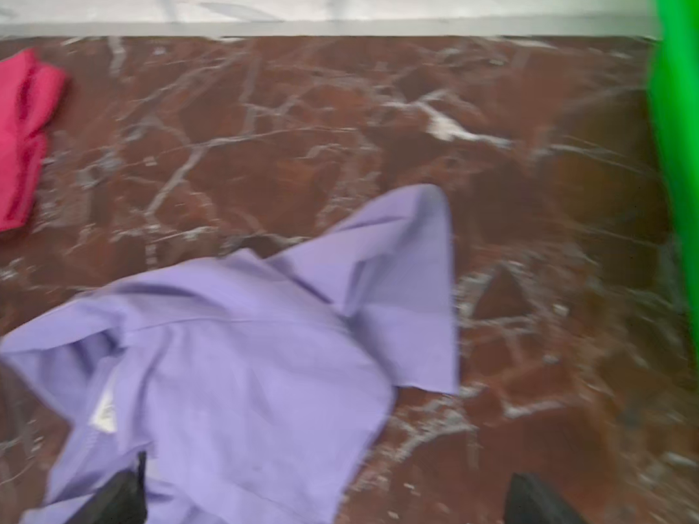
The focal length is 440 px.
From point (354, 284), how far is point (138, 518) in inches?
9.21

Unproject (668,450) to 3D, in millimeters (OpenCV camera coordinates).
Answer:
(187, 103, 277)

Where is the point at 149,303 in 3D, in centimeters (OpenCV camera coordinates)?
(-13.0, 2.5, 27.7)

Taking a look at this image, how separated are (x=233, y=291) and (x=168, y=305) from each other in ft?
0.139

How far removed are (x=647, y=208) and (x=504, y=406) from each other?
0.171 meters

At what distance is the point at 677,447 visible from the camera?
0.277 metres

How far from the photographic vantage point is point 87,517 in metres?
0.077

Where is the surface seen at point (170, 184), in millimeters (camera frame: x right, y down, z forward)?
(-171, -69, 401)

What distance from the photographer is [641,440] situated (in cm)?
28.0

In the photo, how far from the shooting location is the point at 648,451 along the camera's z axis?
0.278 m

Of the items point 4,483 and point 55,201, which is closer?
point 4,483

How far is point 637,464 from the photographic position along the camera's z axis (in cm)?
27.6

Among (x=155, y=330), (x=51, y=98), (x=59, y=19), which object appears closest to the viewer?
(x=155, y=330)

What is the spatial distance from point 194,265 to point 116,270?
125 millimetres

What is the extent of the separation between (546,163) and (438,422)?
20.4 cm

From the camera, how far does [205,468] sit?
0.275 m

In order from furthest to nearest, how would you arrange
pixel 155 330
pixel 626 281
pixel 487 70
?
1. pixel 487 70
2. pixel 626 281
3. pixel 155 330

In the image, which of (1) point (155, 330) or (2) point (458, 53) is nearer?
(1) point (155, 330)

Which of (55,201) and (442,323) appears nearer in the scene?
(442,323)

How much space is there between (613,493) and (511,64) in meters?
0.314

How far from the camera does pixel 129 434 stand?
0.269 metres

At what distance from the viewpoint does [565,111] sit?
14.47 inches

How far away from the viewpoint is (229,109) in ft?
1.389
